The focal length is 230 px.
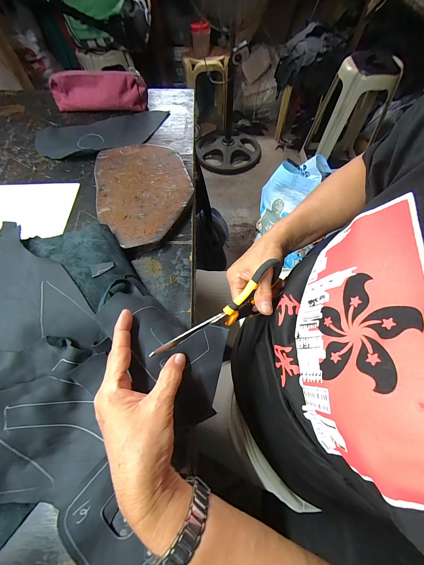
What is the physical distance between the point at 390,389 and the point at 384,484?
0.06 m

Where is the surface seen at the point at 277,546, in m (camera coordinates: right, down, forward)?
(0.054, 0.216, 0.189)

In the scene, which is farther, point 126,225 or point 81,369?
point 126,225

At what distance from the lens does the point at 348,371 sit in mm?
176

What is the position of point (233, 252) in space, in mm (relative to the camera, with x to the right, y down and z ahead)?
(122, -168, 1290)

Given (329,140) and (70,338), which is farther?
(329,140)

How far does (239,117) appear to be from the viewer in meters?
1.70

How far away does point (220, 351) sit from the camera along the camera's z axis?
0.858 feet

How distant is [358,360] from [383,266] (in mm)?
76

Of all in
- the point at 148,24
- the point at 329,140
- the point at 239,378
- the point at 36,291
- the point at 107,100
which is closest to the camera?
the point at 36,291

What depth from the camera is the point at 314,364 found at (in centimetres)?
20.6

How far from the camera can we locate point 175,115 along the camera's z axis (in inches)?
23.51

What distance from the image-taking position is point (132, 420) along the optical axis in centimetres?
18.7

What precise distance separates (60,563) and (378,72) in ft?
5.21

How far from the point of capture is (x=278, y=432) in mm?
289

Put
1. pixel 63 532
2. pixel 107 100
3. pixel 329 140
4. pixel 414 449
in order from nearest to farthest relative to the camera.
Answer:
pixel 414 449 → pixel 63 532 → pixel 107 100 → pixel 329 140

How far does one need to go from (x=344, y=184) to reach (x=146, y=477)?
0.40 meters

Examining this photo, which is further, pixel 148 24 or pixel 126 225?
pixel 148 24

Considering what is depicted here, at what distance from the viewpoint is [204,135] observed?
1.70 m

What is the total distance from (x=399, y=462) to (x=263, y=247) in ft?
0.76

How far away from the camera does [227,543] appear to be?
0.17 m

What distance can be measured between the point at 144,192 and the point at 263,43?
1.66 m

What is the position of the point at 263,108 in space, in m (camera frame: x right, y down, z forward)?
(0.361, -1.233, 1.640)
